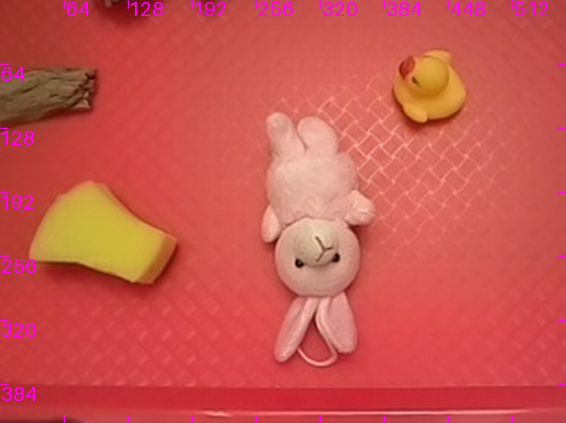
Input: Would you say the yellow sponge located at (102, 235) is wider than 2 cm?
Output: Yes.
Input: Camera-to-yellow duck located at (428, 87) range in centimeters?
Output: 27.5
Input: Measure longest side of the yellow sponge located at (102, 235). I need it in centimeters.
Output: 5.9
